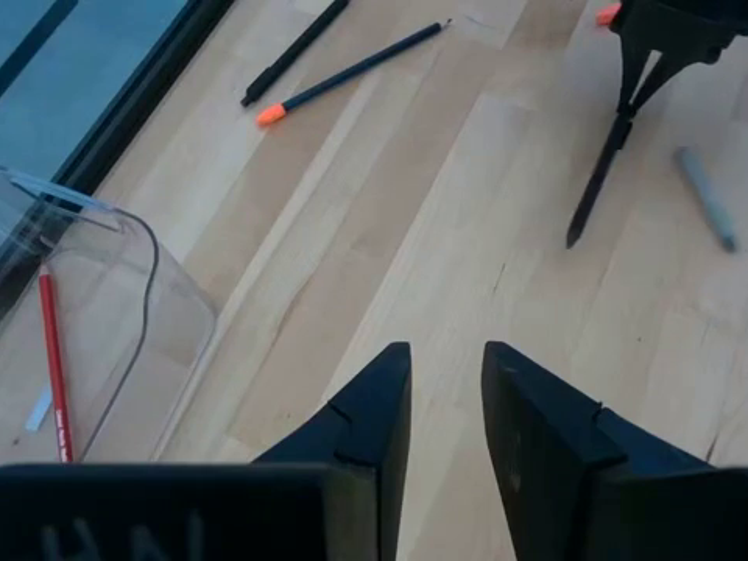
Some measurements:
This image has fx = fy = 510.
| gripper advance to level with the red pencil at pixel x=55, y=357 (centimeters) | 21 |
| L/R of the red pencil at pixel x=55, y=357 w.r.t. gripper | left |
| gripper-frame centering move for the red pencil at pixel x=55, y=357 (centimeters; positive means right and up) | (-25, -11) |
